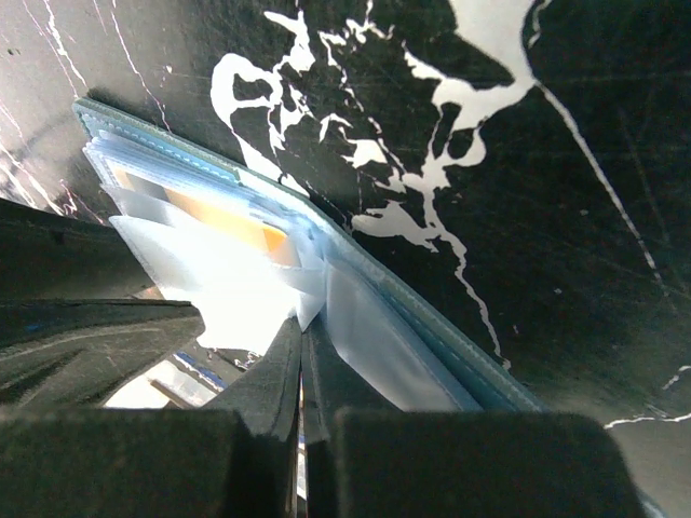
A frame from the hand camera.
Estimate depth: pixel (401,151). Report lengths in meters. Roughly 0.077 meters.
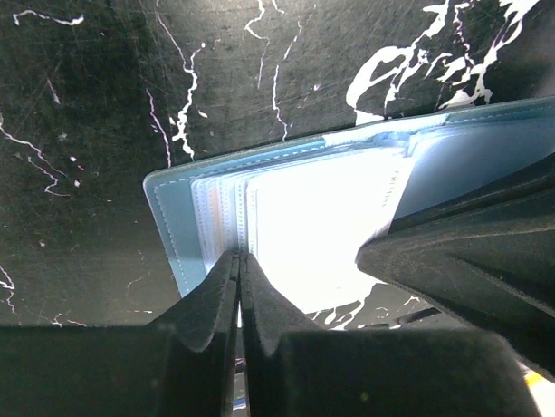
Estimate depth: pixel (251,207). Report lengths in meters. Roughly 0.134 meters.
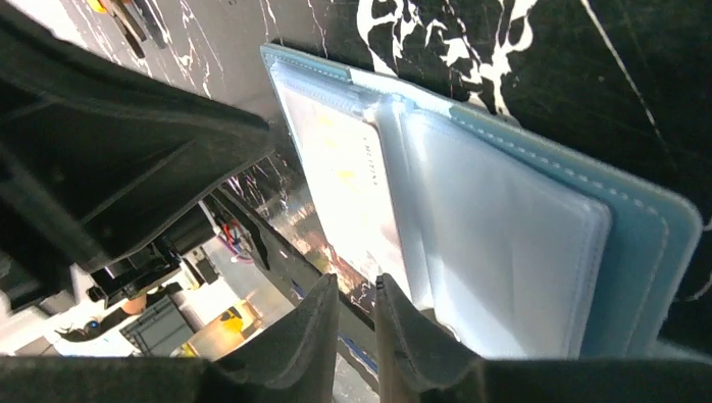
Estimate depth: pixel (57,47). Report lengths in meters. Roughly 0.139 meters.
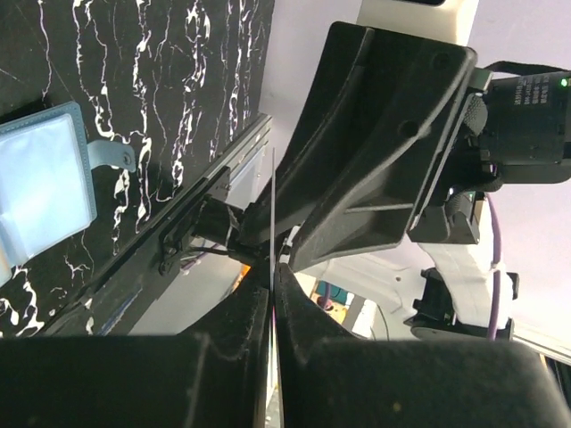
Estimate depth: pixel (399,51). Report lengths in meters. Roughly 0.186 meters.
